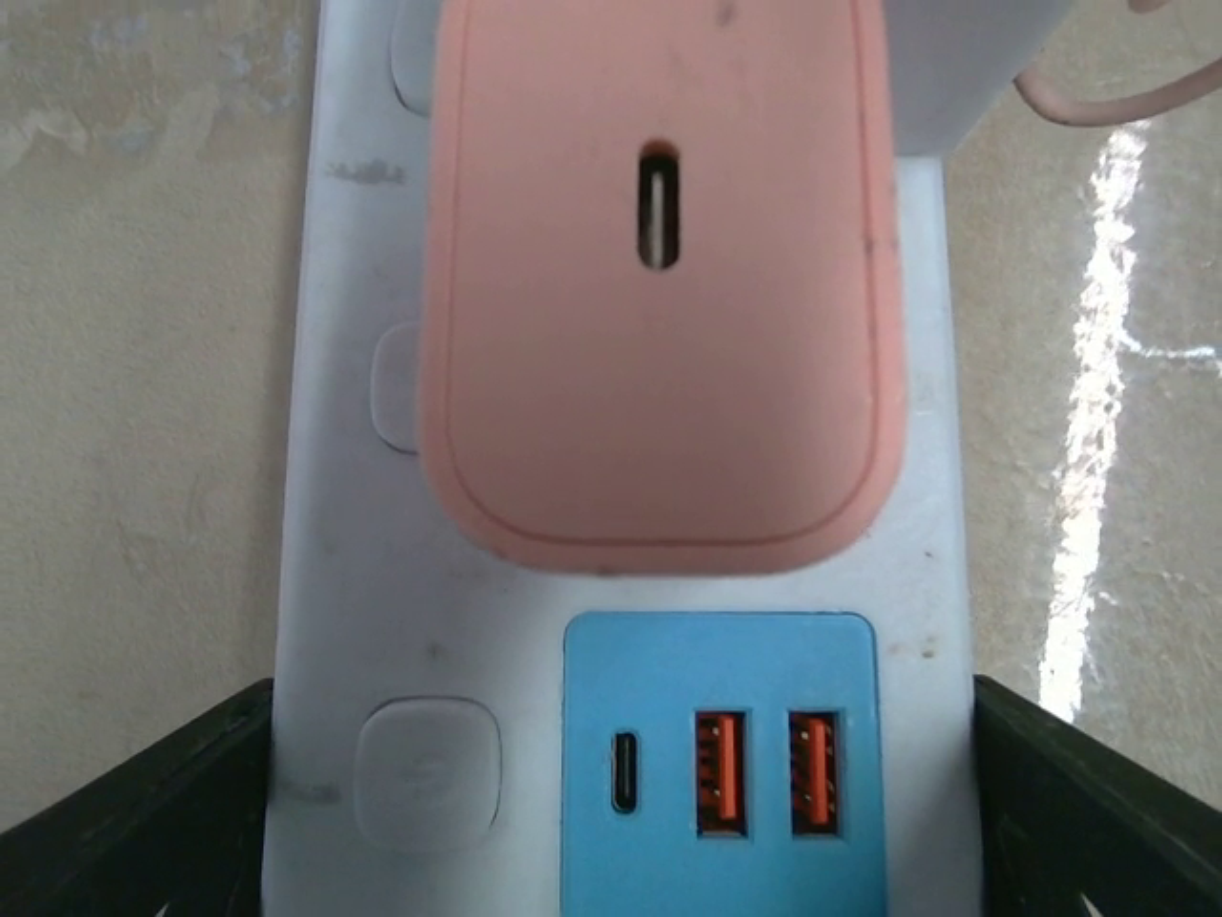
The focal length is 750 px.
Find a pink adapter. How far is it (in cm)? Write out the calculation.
Location: (663, 335)
Edge pixels: (426, 287), (900, 287)
Size in pixels = 900 - 426 = 474 px
Physical size ≈ 3.4 cm
Distance from the camera = focal length * physical size / size in pixels = 750 * 3.4 / 474 = 5.4 cm
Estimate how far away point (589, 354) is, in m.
0.053
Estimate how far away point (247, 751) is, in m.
0.075
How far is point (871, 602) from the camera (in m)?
0.081
